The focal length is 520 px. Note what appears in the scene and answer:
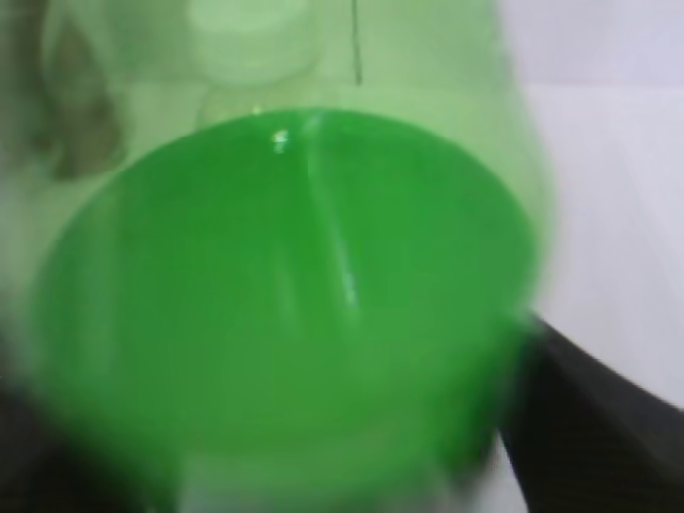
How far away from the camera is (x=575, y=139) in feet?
0.991

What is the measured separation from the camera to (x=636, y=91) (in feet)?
1.099

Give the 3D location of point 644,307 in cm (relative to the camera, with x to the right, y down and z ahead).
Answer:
(11.9, 2.8, 21.0)

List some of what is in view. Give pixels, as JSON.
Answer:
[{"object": "blurred green bottle", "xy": [290, 290]}]

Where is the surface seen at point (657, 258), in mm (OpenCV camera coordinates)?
(135, 9, 228)

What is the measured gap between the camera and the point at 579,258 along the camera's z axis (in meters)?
0.234

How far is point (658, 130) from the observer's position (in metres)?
0.300

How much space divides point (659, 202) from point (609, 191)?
22 millimetres

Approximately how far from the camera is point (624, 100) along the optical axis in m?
0.327

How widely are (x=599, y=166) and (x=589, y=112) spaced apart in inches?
2.24

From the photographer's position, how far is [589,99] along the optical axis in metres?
0.332

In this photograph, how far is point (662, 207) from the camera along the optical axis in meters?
0.252

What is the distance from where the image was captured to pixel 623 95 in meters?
0.333
